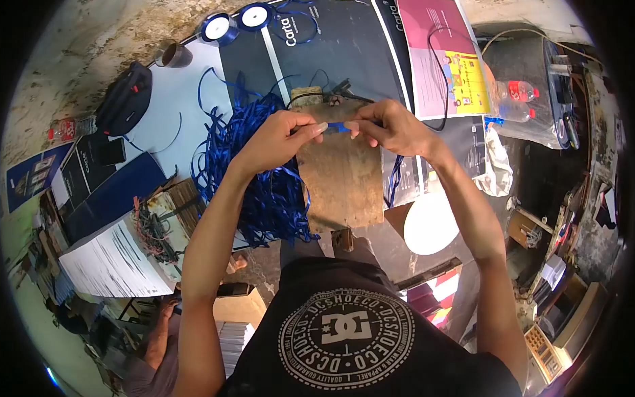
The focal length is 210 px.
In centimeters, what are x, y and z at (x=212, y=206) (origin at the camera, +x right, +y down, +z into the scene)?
(-14.2, 1.2, 25.6)

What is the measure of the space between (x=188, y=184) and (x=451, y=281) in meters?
2.505

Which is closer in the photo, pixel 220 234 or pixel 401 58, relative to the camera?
pixel 220 234

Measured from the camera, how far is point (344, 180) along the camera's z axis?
0.387 m

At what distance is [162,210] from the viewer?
35.4 centimetres

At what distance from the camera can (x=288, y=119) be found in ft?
0.861

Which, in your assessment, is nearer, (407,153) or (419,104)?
(407,153)

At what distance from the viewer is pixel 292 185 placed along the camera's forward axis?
46.1 centimetres

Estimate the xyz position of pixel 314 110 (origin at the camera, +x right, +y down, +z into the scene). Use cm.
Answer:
(-0.5, -15.4, 33.8)

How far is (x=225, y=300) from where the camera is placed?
1.566 metres

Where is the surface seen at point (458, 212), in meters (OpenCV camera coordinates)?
(0.228, 0.023, 0.279)

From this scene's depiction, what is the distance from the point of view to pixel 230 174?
0.826 feet

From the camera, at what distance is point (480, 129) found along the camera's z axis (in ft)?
1.554

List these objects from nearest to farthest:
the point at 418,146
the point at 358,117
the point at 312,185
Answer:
the point at 418,146 < the point at 358,117 < the point at 312,185

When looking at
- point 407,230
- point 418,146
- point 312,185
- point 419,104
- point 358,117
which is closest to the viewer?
point 418,146

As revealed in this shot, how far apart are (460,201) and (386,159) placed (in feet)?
0.855

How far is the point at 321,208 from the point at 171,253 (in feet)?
1.199

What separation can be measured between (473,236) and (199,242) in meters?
0.419

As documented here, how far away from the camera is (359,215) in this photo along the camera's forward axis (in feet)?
1.360

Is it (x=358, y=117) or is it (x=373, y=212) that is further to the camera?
(x=373, y=212)

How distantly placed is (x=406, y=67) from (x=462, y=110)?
0.693 ft

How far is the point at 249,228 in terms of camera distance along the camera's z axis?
19.74 inches

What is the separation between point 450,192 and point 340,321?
25.8 centimetres
